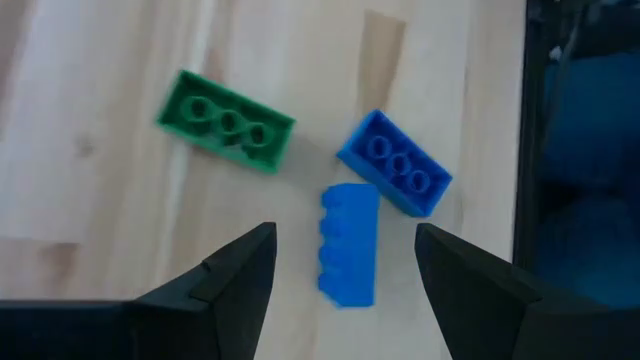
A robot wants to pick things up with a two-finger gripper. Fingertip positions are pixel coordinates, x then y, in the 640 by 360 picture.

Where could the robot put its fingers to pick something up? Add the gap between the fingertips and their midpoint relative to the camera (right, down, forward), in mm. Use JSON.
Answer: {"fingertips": [[304, 209], [379, 269]], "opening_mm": 59, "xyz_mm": [12, 34, 194]}

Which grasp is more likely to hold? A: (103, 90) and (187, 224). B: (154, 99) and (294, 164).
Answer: B

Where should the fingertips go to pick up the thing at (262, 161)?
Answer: [[210, 173], [248, 87]]

